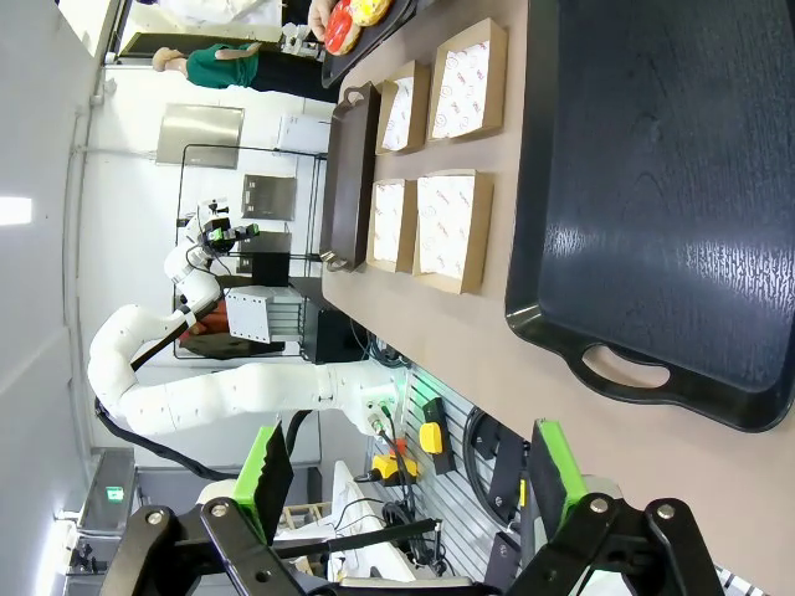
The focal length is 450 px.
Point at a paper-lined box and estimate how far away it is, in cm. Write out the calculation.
Location: (454, 198)
Opposite edges: (449, 291), (456, 170)
Size in pixels = sqrt((456 - 449)^2 + (291 - 170)^2) = 121 px
Actual size: about 14.6 cm
Distance from the camera = focal length * actual size / size in pixels = 450 * 14.6 / 121 = 54.3 cm
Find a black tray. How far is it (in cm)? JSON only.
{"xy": [652, 255], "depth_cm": 30.2}
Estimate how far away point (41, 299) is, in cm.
263.0
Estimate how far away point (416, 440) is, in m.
0.96
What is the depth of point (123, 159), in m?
3.37
